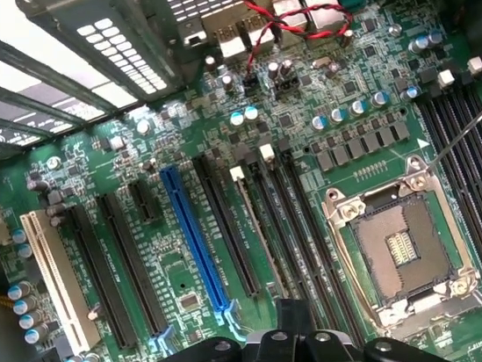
Query: Set the gripper width for the open CPU socket at (404, 249): how wide is it? Roughly is fine.
Result: 77 millimeters or so.
